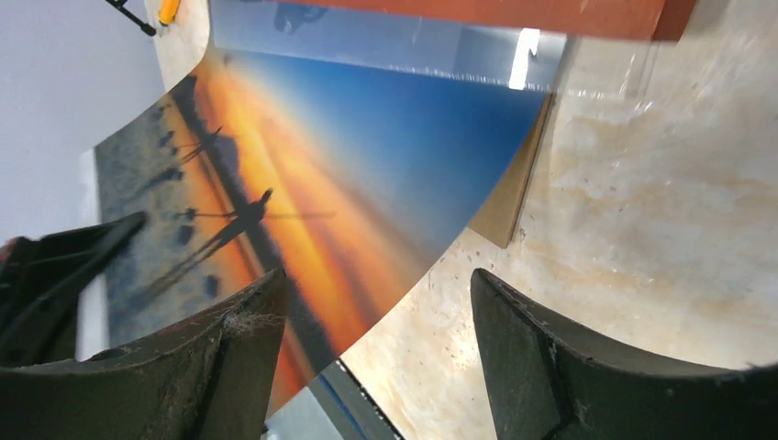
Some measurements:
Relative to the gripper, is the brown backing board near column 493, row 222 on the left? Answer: no
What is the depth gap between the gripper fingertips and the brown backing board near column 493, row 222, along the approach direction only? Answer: Looks like 4.1 centimeters.
